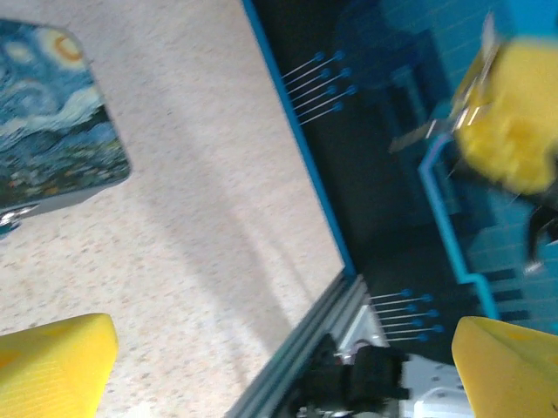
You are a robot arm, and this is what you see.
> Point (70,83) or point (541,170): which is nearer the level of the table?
Point (70,83).
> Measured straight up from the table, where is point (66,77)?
Approximately 3.0 inches.
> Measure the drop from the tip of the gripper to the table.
Approximately 10.1 inches.
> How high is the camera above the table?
Approximately 12.4 inches.
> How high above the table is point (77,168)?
Approximately 2.9 inches.
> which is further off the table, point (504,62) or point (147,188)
Point (504,62).
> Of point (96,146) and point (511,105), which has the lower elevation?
Point (96,146).
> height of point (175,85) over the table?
Approximately 0.0 inches.
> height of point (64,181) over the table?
Approximately 2.9 inches.
